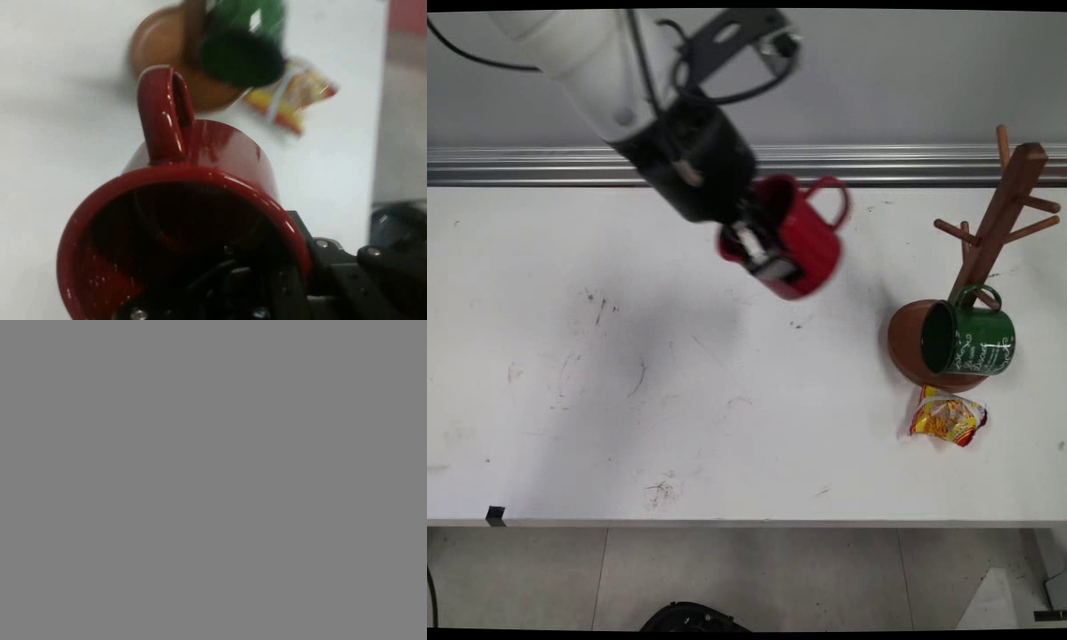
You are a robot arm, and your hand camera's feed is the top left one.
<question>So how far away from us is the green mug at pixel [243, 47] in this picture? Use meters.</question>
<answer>roughly 0.381 meters</answer>
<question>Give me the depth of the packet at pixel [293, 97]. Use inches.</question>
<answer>roughly 18.0 inches</answer>
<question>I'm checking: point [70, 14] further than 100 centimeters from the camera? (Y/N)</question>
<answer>N</answer>
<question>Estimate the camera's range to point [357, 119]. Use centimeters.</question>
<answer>roughly 49.1 centimeters</answer>
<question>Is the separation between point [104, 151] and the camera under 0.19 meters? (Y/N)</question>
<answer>N</answer>
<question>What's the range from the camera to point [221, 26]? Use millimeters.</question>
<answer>roughly 369 millimeters</answer>
